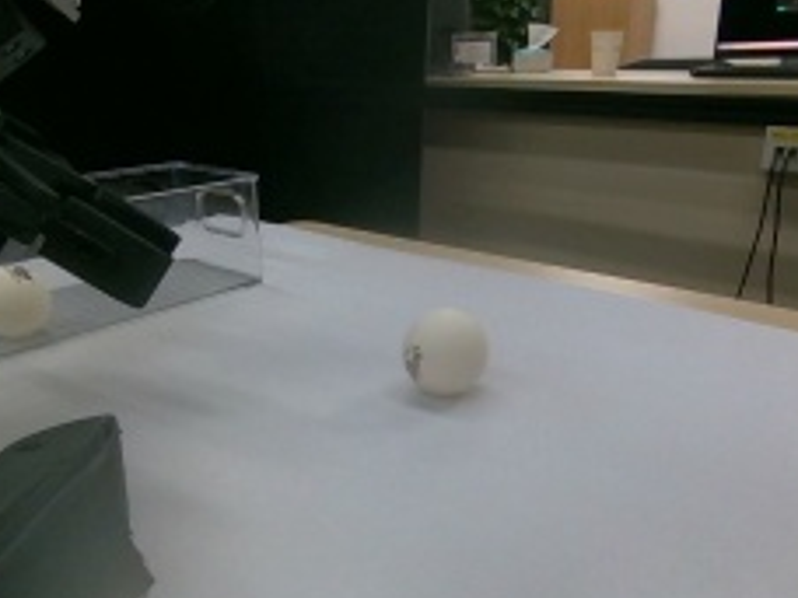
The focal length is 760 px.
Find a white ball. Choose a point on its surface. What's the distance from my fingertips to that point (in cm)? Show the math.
Where the fingertips would meet: pixel (468, 438), depth ≈ 11.2 cm
White ball: pixel (449, 333), depth ≈ 33.7 cm
Ahead = object depth - fingertip depth = 33.7 - 11.2 = 22.5 cm
Right of the fingertips ≈ 1.0 cm
Down from the fingertips ≈ -3.3 cm
Distance = sqrt(ahead^2 + right^2 + down^2) = sqrt(22.5^2 + 1.0^2 + (-3.3)^2) = 22.8 cm
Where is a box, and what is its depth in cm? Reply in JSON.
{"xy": [201, 197], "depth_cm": 47.3}
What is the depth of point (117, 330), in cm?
44.4
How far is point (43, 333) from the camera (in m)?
0.42
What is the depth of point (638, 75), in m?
1.65
